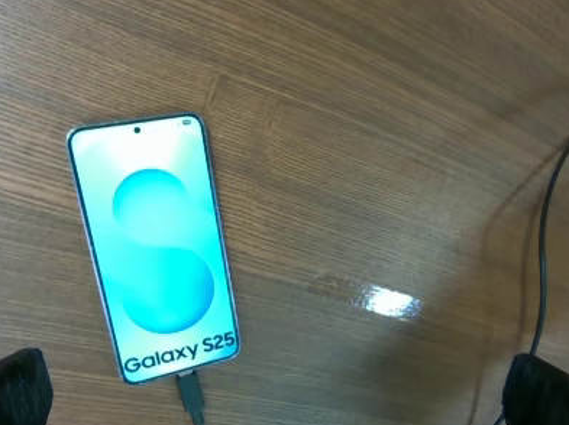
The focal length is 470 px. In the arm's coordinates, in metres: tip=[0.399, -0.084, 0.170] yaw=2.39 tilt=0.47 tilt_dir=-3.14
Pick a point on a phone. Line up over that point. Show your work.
Phone: pixel (157, 245)
Going straight down, the gripper lands at: (174, 228)
Offset right in the picture ≈ -0.009 m
Offset up in the picture ≈ -0.009 m
Picture right, in the arm's axes = (cos(yaw), sin(yaw)) = (cos(2.39), sin(2.39)) = (-0.731, 0.683)
Picture up, in the arm's axes = (-sin(yaw), cos(yaw)) = (-0.683, -0.731)
Move = offset right * picture right + offset up * picture up = -0.009 * (-0.731, 0.683) + (-0.009) * (-0.683, -0.731) = (0.013, 0.000) m
New position = tip + move = (0.399, -0.084) + (0.013, 0.000) = (0.412, -0.084) m
Length of the move = sqrt(0.013^2 + 0.000^2) = 0.013 m
Lined up before moving (within 0.02 m)? 0.013 < 0.02, so yes
